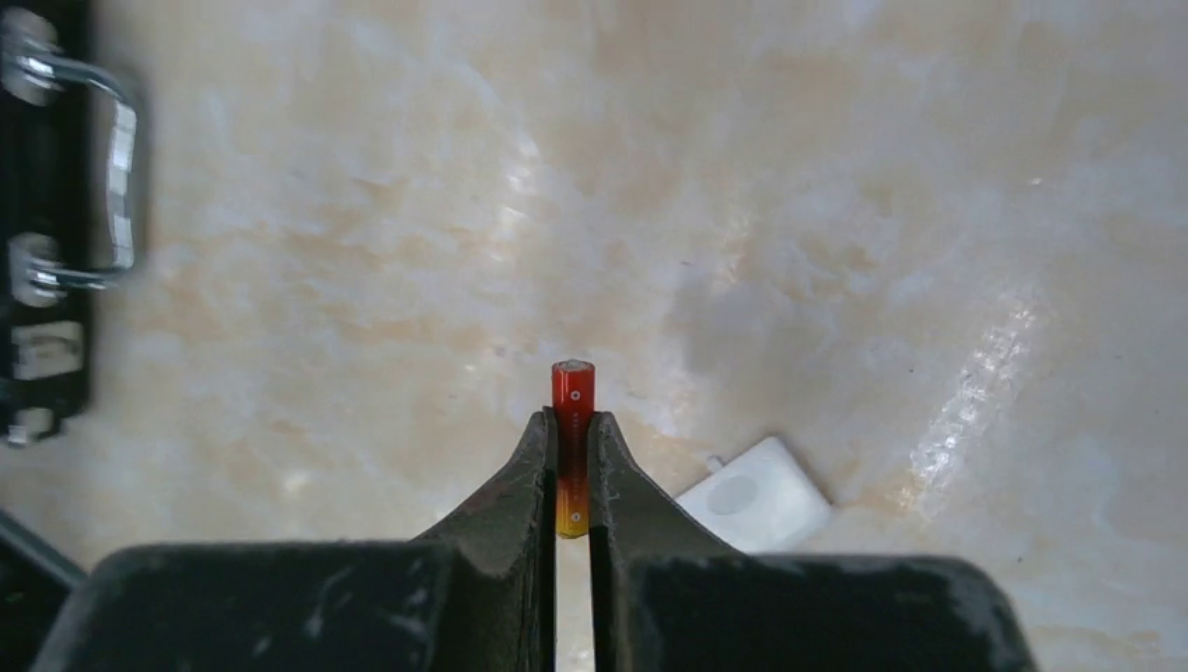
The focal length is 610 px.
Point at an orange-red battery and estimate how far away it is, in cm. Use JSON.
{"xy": [570, 371], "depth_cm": 13.9}
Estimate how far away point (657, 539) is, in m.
0.074
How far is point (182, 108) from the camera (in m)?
0.271
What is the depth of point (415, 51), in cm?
22.3
